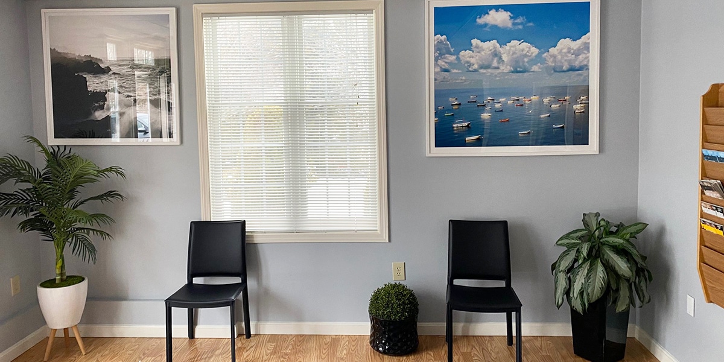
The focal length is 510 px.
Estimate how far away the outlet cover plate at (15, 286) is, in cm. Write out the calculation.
Edge pixels: (14, 276), (16, 295)
Actual size ≈ 11.5 cm
Size in the image = √((16 - 14)² + (295 - 276)²) = 19 px
Depth = focal length × actual size / size in the image = 510 × 11.5 / 19 = 308.7 cm
